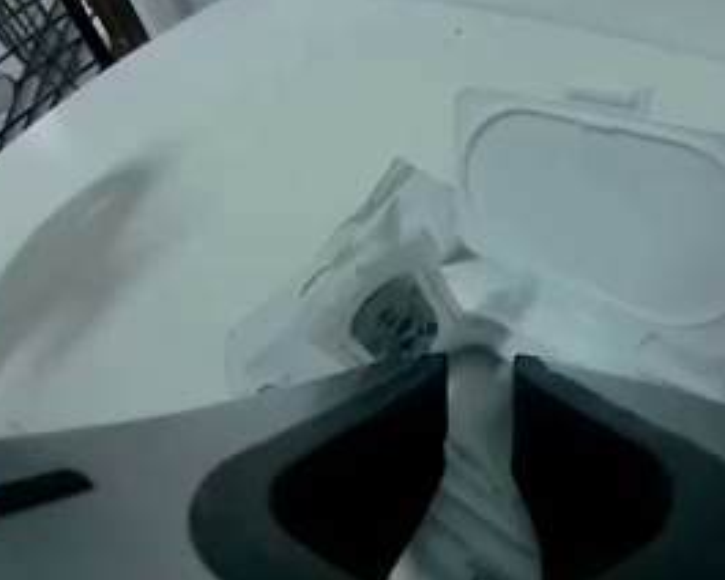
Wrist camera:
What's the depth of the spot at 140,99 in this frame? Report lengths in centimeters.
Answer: 39.1 cm
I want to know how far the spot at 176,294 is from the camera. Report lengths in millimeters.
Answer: 231 mm
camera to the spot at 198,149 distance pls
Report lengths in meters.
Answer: 0.300 m
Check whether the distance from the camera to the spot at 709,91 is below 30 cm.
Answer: yes
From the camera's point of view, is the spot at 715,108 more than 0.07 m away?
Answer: yes
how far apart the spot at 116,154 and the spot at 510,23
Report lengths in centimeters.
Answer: 35.2 cm
